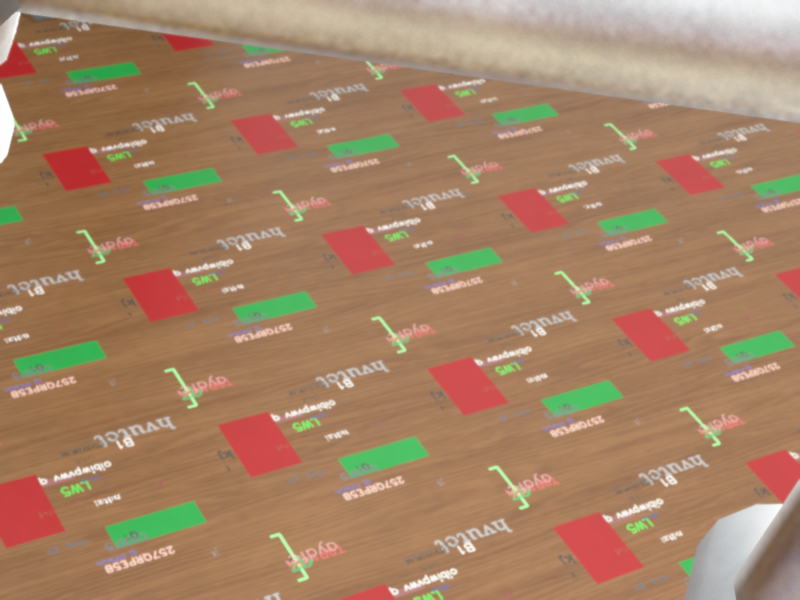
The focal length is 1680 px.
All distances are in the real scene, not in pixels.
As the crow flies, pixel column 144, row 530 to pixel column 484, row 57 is 1.34 metres.
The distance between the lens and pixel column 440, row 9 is 0.60 metres.
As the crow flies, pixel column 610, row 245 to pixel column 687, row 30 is 1.84 metres.
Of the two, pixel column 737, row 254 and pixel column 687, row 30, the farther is pixel column 737, row 254.
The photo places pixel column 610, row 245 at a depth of 2.42 metres.
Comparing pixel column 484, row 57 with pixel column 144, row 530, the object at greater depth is pixel column 144, row 530.
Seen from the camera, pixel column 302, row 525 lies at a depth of 1.91 metres.
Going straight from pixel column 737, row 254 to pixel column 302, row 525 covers 0.87 metres.
